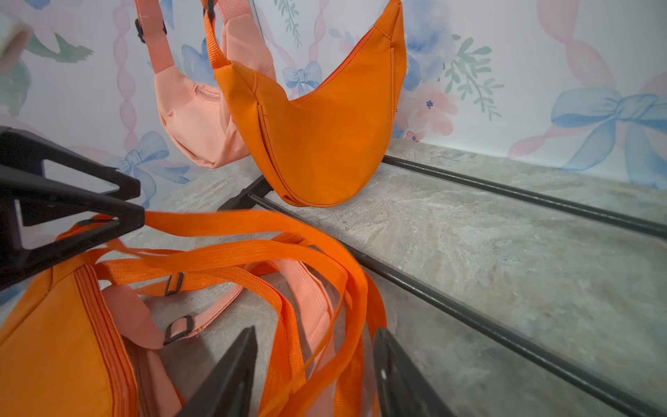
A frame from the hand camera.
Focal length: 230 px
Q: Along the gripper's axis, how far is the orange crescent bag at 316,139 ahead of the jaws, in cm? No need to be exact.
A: around 25 centimeters
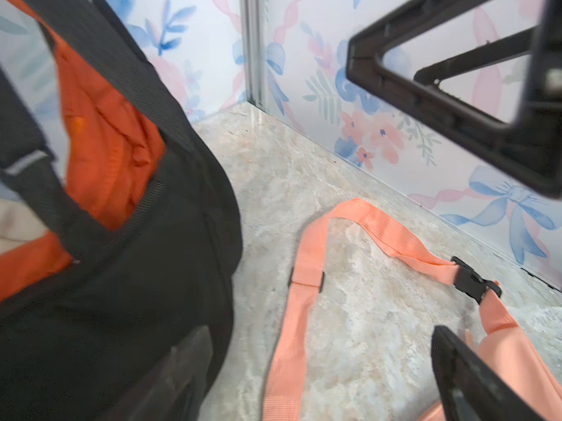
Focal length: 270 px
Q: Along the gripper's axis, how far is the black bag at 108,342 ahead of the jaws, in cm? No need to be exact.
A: around 7 centimeters
